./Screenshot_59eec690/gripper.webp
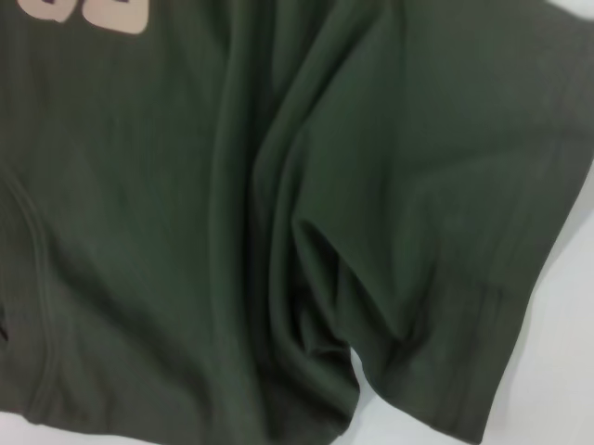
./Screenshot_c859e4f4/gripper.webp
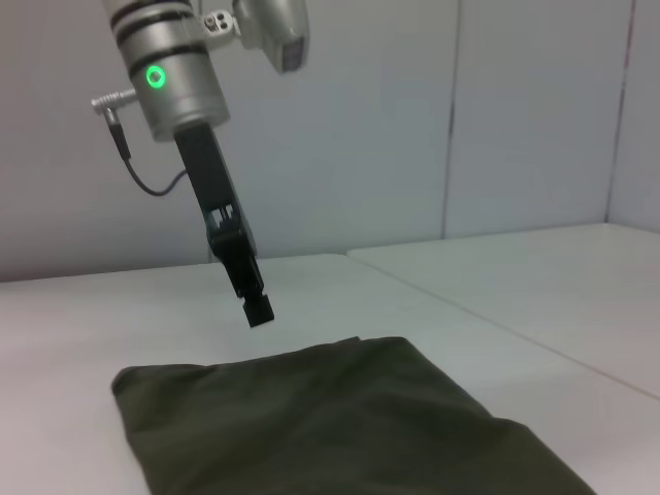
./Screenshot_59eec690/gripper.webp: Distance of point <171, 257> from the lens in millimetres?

256

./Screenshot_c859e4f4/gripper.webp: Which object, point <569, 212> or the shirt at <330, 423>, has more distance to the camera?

point <569, 212>

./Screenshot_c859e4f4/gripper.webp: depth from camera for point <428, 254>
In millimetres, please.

934

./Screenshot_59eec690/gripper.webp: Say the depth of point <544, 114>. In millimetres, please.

228

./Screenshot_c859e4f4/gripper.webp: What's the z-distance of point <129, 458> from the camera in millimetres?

392

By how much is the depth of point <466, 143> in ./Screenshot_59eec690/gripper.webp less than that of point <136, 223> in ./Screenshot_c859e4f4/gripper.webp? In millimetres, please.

562

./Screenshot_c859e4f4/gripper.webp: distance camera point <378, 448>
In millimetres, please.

411

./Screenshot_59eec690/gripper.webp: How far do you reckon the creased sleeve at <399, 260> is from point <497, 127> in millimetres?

68

